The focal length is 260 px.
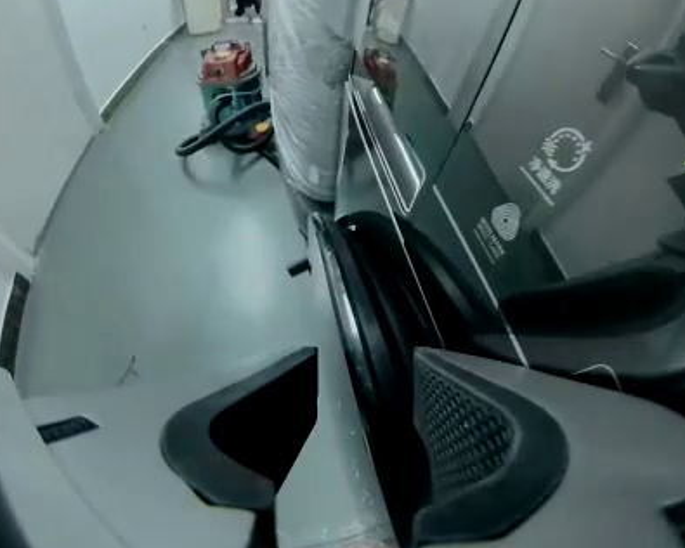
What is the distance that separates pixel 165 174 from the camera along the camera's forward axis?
3.651ft

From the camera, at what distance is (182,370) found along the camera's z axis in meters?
0.764

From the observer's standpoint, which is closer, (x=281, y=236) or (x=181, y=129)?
(x=281, y=236)

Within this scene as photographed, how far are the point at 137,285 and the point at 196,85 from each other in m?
1.625

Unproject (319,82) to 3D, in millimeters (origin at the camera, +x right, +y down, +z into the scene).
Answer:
(-57, -399, 459)

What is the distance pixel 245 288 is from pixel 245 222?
0.921 ft

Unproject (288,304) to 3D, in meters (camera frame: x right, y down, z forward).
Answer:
(-0.176, 0.101, 0.872)

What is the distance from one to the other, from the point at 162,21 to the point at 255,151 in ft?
8.406

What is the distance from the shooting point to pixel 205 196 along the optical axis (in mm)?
1055

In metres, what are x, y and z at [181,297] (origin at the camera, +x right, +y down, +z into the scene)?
(-0.555, 0.096, 0.860)

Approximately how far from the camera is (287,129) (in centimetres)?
66.8

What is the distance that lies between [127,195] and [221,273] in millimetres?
708

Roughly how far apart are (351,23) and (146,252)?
3.437ft

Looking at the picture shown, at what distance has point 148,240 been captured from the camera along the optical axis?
0.949 metres

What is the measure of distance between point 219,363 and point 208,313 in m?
0.168

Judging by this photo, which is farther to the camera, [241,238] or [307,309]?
[241,238]

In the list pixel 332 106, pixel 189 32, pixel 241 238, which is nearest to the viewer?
pixel 332 106

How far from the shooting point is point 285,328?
83.8 cm

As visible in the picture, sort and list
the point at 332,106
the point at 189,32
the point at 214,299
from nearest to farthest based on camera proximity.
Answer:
the point at 332,106 → the point at 214,299 → the point at 189,32

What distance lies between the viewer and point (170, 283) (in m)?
0.879

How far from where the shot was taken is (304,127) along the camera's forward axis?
1.906 feet

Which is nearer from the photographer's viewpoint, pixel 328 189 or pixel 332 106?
pixel 332 106

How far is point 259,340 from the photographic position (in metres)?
0.818
